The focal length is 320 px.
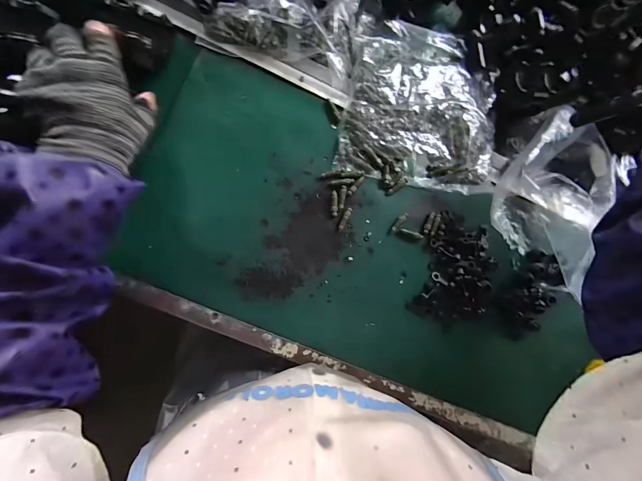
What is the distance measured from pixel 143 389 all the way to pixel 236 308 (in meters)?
0.28

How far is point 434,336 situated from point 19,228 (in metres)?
0.38

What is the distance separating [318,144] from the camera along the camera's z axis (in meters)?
0.37

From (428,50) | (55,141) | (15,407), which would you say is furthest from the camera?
(428,50)

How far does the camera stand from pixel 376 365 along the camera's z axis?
36.5cm

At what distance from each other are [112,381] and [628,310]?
60.5cm

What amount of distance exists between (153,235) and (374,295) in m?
0.25

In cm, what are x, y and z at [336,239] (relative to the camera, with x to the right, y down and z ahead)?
(1.8, -0.1, 36.7)

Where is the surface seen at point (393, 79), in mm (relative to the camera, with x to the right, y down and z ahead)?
(84, -186, 369)

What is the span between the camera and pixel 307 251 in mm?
363

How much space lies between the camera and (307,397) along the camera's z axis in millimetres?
265

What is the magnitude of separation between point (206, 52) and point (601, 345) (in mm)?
489

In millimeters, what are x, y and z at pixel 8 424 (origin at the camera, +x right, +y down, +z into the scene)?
(-196, 116, 201)

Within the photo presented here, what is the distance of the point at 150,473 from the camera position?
0.19m

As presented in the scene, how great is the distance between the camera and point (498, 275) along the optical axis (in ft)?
1.26

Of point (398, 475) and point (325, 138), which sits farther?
point (325, 138)

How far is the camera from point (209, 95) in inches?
13.94

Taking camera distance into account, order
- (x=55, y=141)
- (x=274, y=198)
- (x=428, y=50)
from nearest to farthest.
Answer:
1. (x=55, y=141)
2. (x=274, y=198)
3. (x=428, y=50)

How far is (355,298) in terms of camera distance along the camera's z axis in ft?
1.21

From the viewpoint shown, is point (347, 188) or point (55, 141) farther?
point (347, 188)

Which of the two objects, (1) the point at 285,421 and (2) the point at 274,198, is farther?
(2) the point at 274,198

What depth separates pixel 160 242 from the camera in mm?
339

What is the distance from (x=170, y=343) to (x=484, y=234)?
50.0cm
